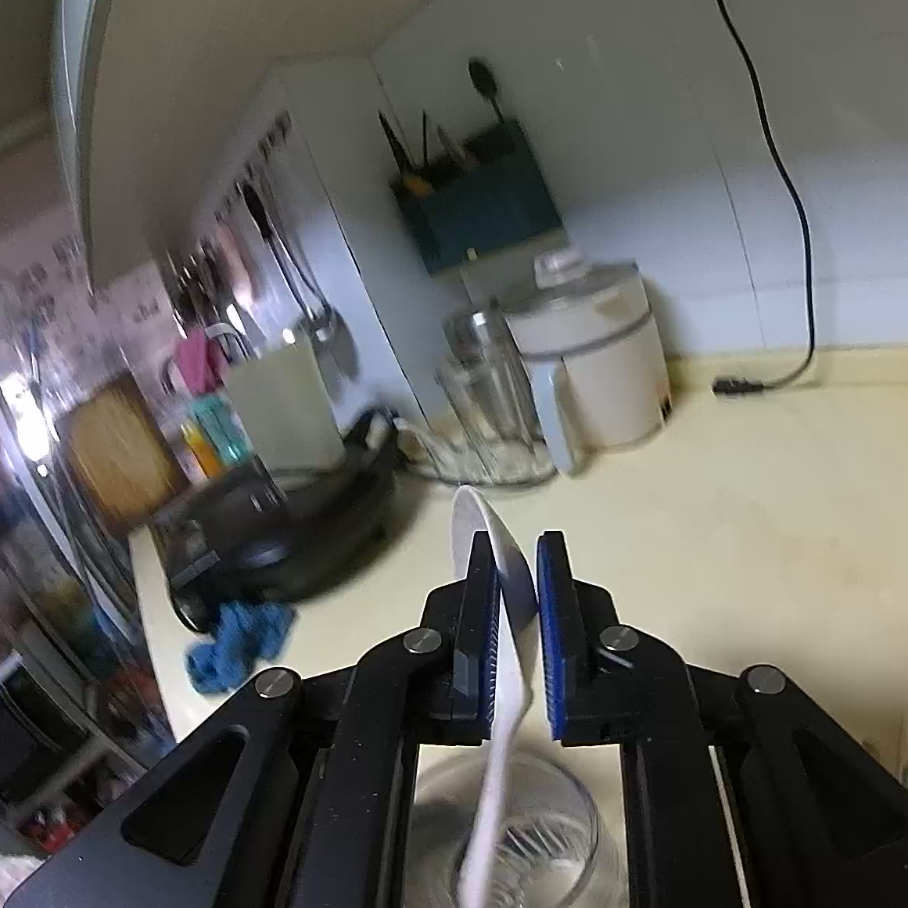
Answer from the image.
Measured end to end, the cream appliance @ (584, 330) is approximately 23.2 centimetres.
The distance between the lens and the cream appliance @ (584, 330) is 48.6 centimetres.
